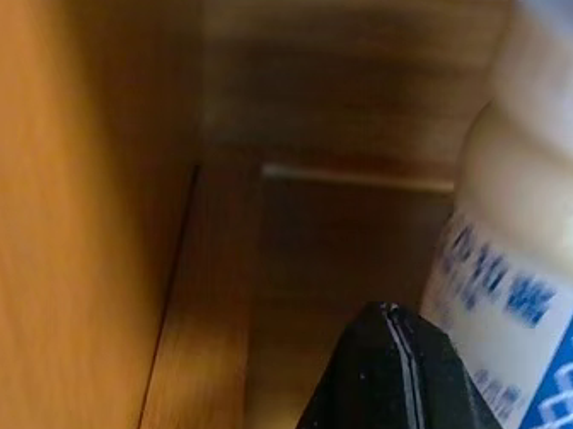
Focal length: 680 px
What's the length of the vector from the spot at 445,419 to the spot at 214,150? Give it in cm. distance from the spot at 445,419 to the spot at 214,150 is roughly 16.2 cm
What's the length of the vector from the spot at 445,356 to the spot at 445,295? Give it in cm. distance from the spot at 445,356 to the spot at 445,295 is roughly 2.5 cm
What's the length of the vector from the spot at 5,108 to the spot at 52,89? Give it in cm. distance from the spot at 5,108 to the spot at 52,89 is roughly 0.9 cm
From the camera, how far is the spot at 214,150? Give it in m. From the viewpoint of this photo, the spot at 214,150 is 0.224 m away.
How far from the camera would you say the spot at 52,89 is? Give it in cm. The spot at 52,89 lies at roughly 7.6 cm from the camera.
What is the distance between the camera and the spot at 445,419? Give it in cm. The spot at 445,419 is at a depth of 7.4 cm.
